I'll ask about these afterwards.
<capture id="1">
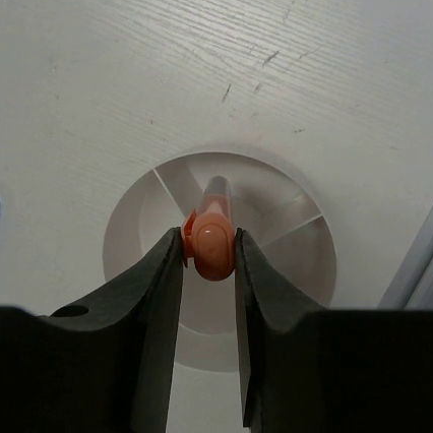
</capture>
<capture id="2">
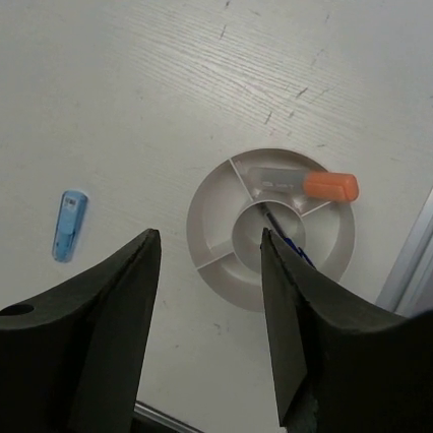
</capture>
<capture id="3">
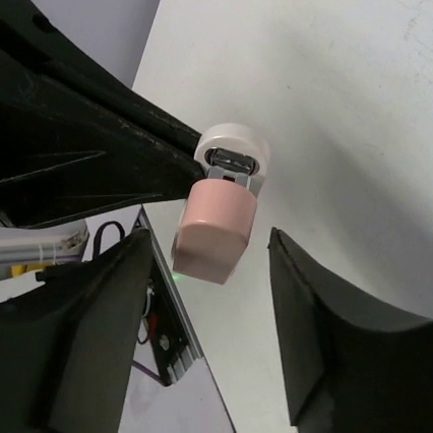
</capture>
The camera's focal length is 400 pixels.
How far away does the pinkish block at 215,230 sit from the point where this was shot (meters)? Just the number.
0.118
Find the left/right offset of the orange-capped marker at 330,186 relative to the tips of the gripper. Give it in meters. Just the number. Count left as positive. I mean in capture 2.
-0.089
